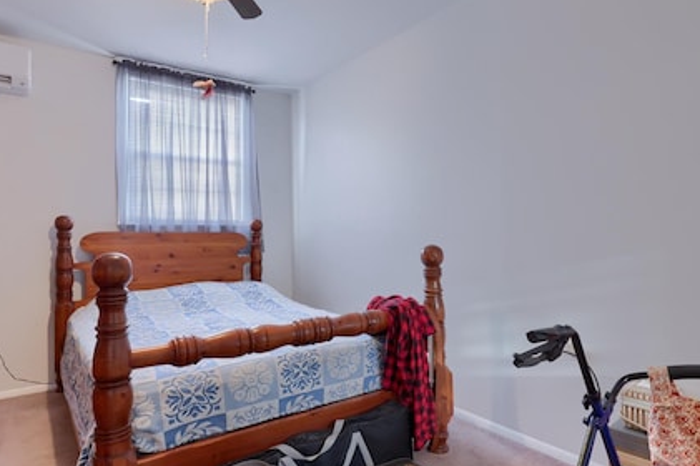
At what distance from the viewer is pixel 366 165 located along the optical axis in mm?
3506

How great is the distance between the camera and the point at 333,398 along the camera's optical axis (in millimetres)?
1987

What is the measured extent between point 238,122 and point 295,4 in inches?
56.3

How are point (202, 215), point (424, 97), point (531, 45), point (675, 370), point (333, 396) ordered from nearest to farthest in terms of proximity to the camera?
point (675, 370) < point (333, 396) < point (531, 45) < point (424, 97) < point (202, 215)

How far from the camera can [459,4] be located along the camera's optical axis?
2.77m

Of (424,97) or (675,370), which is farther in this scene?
(424,97)

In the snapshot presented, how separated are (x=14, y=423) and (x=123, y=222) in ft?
4.87

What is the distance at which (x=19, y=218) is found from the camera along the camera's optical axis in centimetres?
311

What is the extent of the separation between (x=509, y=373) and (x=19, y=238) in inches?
131

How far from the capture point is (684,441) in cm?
118

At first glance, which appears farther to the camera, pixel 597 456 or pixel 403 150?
pixel 403 150

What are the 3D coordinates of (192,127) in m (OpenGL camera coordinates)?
(-1.30, 0.86, -3.69)

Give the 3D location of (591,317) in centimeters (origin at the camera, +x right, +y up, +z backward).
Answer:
(113, -39, -215)

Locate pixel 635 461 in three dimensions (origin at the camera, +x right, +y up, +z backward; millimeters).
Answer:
(1061, -851, -1694)

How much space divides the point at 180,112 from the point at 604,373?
3385 millimetres

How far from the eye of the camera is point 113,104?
135 inches

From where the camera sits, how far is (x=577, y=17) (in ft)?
7.30

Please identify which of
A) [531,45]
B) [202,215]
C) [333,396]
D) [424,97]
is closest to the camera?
[333,396]

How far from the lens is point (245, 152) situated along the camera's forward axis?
398 centimetres

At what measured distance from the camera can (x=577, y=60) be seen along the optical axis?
2224 millimetres

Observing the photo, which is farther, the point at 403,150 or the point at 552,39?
the point at 403,150

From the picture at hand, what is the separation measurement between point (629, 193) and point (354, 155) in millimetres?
2043

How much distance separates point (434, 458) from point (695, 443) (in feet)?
4.44
